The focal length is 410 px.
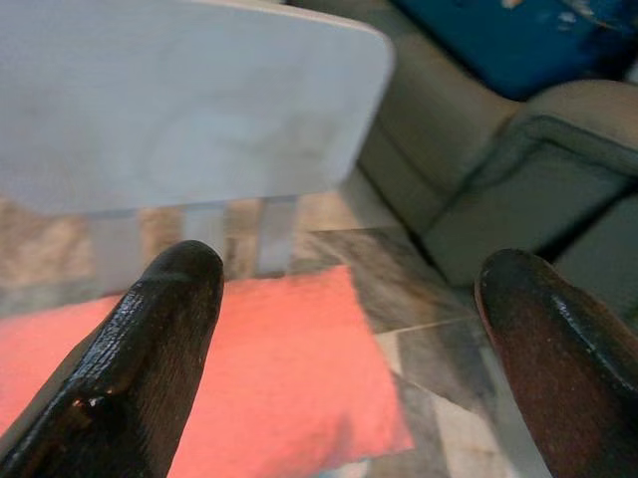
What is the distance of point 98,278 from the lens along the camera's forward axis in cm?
42.3

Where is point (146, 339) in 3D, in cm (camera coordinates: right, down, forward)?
(-2.8, 1.5, 6.3)

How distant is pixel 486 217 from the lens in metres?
0.884

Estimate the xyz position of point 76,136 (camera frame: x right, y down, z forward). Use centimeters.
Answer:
(-19.5, -8.3, 31.5)

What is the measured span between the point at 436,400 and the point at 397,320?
0.627 feet

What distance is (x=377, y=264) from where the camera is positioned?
1.029 meters

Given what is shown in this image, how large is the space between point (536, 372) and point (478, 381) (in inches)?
37.47

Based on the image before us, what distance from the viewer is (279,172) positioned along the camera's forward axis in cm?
42.4

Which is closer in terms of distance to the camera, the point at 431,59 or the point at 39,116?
the point at 39,116

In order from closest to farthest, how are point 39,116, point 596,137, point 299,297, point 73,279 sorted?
1. point 39,116
2. point 299,297
3. point 596,137
4. point 73,279

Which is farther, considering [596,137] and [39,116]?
[596,137]

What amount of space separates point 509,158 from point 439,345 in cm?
44.6

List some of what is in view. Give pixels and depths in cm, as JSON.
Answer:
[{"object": "pillow", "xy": [280, 378], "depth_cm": 40.8}]

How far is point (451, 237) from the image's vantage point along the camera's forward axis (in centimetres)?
96.2

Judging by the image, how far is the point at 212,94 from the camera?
0.341m

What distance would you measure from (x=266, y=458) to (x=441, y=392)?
0.602 meters

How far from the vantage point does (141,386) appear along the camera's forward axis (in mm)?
59

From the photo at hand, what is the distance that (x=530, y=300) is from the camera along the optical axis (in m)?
0.079
